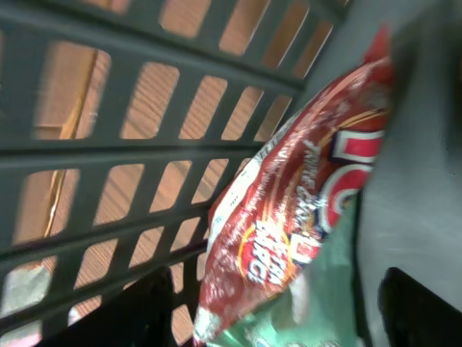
The straight-line distance between the gripper tips and the red snack pack @ (277, 208) is 1.7 inches.
